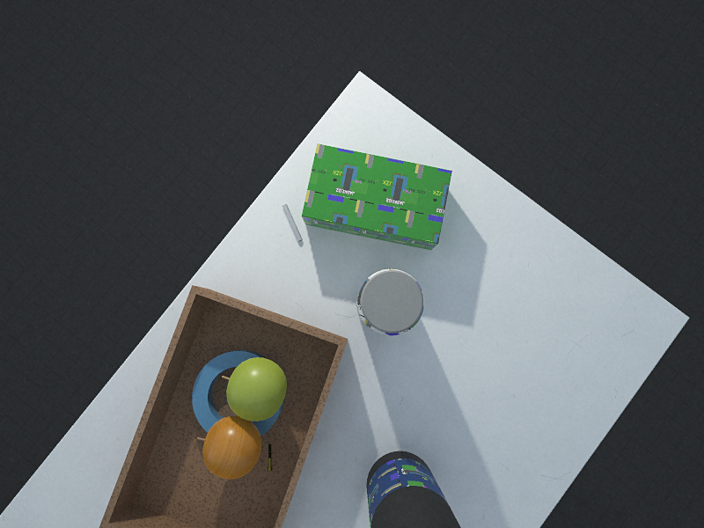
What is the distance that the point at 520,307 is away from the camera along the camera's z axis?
2.473ft

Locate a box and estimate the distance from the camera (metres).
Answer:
(376,197), 0.702 metres

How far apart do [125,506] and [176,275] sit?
1051 mm

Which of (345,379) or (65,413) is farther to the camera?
(65,413)

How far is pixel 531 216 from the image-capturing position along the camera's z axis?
76.6 centimetres

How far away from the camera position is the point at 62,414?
1.64m

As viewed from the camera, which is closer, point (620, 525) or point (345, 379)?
point (345, 379)

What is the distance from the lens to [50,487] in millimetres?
729

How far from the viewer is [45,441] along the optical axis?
64.41 inches

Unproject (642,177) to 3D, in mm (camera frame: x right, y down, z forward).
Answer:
(891, -266, 1719)

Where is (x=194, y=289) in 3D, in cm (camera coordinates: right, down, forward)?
(-19.2, 3.1, 68.0)

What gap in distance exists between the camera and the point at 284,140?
68.02 inches

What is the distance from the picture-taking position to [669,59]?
1757 mm

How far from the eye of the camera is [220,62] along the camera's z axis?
68.97 inches

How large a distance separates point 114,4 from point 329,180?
57.91 inches

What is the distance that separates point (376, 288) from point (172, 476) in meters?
0.38

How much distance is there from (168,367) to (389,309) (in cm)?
27.8

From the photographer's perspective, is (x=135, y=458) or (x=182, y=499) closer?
(x=135, y=458)

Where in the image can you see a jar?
[390, 302]
